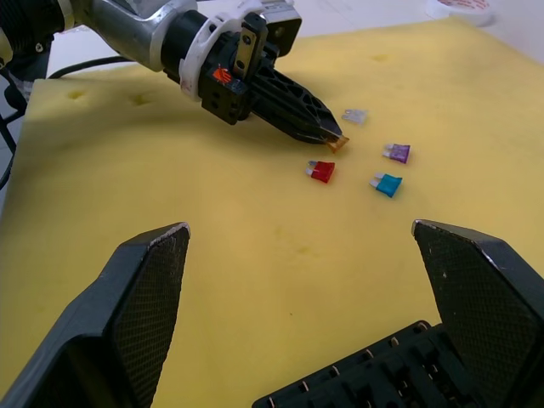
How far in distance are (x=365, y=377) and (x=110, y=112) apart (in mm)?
276

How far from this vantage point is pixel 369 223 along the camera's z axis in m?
0.213

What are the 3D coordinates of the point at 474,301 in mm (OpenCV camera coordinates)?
(45, 21, 75)

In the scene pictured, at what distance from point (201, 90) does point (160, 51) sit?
42mm

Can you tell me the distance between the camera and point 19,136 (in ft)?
0.868

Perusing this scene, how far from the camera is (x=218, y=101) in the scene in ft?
0.800

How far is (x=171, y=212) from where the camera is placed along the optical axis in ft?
0.704

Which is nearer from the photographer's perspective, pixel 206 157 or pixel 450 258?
pixel 450 258

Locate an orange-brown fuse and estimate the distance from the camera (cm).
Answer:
(339, 143), 25.9 cm

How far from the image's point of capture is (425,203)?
0.739 ft

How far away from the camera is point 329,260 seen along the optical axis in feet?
0.636

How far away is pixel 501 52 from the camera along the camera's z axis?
397mm

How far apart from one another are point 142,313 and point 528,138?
0.327 m

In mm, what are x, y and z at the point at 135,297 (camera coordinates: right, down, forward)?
(-27, 18, 66)

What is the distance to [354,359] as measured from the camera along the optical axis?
15.1 centimetres

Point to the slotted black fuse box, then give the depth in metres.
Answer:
(382,377), 0.131 metres

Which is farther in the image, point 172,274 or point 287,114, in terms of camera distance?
point 287,114

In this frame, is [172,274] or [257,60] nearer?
[172,274]

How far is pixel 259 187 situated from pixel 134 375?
17.3 centimetres
